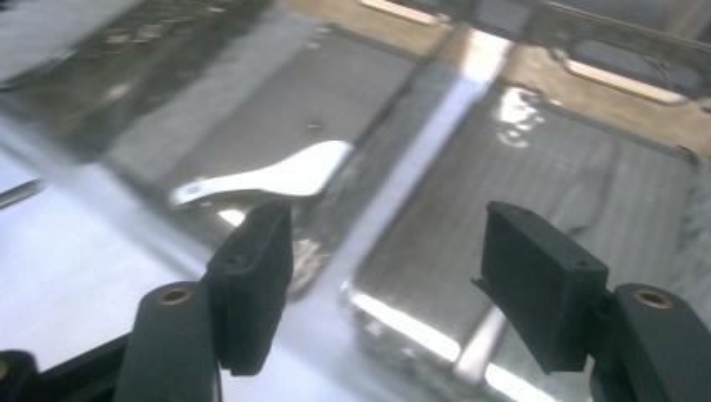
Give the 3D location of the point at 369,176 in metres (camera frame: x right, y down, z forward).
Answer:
(0.009, -0.016, 0.234)

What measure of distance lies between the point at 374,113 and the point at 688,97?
22.5cm

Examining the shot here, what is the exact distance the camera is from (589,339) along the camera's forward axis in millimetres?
70

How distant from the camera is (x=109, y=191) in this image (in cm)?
27.5

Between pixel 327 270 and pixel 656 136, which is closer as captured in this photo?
pixel 327 270

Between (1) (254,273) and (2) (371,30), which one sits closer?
(1) (254,273)

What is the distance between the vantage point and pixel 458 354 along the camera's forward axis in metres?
0.208

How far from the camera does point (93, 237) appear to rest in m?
0.255

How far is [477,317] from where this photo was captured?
21.9cm

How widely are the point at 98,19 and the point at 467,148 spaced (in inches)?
15.82

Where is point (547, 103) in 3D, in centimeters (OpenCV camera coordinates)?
(16.4, -8.4, 30.9)

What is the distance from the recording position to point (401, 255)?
0.787 ft

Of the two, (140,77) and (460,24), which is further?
(140,77)

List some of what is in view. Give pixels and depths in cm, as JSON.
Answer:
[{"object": "white spoon", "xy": [277, 176], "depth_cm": 25.8}]

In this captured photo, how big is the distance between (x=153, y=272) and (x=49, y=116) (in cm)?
19.4

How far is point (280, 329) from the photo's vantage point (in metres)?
0.219

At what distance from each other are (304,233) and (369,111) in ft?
0.527

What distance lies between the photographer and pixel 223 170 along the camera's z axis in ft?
0.923
